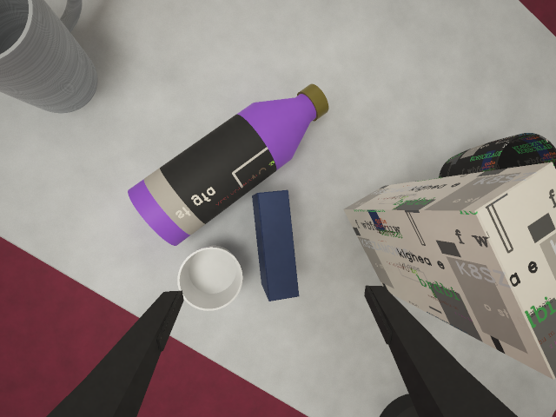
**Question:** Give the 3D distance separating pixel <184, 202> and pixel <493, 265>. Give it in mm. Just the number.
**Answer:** 198

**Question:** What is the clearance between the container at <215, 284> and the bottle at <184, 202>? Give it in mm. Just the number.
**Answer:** 13

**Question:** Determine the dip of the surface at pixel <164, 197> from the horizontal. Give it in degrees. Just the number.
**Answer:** 8

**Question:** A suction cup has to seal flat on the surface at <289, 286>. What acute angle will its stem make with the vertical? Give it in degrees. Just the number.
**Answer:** 0

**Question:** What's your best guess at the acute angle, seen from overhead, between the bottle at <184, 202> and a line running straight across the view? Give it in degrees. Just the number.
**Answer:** 37

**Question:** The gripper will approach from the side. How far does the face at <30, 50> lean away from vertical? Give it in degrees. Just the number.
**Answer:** 1

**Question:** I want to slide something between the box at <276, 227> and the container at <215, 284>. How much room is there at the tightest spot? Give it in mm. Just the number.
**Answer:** 18

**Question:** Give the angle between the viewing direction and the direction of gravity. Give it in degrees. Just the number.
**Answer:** 10

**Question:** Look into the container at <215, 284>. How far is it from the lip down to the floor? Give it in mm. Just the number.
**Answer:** 34

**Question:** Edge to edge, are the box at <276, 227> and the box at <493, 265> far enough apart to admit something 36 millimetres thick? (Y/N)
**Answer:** Y

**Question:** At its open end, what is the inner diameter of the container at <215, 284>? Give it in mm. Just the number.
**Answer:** 51

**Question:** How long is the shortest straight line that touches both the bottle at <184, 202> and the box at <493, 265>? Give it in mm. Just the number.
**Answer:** 78

